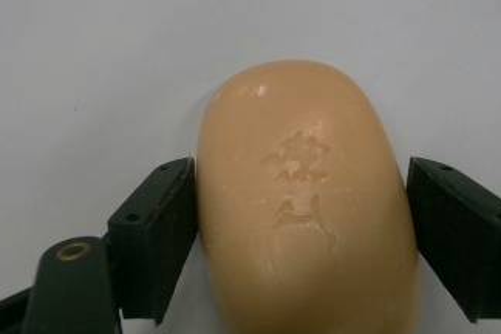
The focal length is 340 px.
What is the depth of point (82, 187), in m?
0.115
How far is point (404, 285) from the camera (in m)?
0.076
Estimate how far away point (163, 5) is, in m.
0.141
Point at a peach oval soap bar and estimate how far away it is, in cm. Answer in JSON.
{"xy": [308, 231], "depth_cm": 7.4}
